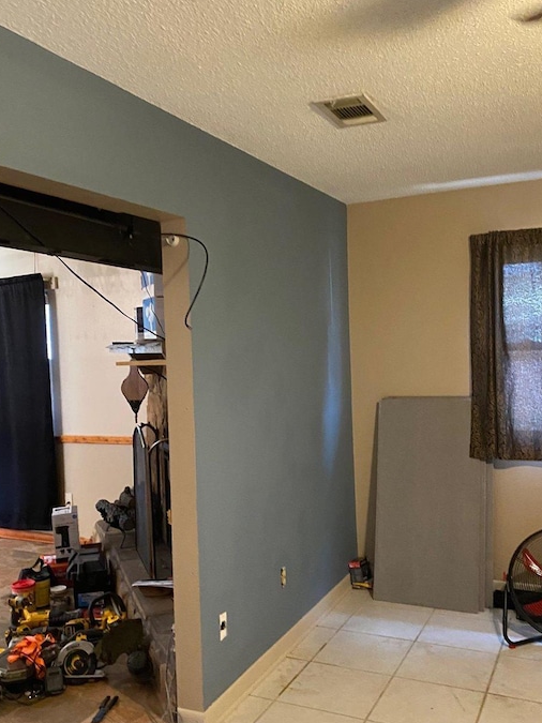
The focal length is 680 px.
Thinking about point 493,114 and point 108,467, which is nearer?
point 493,114

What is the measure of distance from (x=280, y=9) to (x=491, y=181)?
95.1 inches

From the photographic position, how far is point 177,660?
271cm

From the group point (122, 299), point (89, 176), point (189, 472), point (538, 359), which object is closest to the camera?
point (89, 176)

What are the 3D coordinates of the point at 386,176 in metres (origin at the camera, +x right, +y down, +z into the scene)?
(0.60, -0.97, 3.61)

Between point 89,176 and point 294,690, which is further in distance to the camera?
point 294,690

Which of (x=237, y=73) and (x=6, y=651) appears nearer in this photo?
(x=237, y=73)

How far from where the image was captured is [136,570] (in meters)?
4.04

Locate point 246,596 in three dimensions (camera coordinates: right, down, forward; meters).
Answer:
(-0.11, 1.05, 3.00)

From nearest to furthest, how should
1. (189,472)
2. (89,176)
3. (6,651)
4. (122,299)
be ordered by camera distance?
(89,176) → (189,472) → (6,651) → (122,299)

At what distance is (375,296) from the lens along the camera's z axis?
4293 millimetres

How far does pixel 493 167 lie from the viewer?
3.56m

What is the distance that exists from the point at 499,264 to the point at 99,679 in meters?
3.04

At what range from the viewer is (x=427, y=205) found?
4.12 meters

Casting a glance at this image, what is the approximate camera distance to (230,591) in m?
2.88

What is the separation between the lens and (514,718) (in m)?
2.72

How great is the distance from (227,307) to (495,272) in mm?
1800

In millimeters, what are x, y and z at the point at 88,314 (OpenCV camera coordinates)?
(-1518, -391, 5635)

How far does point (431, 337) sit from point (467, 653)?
5.87 feet

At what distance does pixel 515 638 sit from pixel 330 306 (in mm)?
2044

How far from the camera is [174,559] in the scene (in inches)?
106

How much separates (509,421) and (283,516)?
1.45m

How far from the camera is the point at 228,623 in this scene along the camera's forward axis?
9.36ft
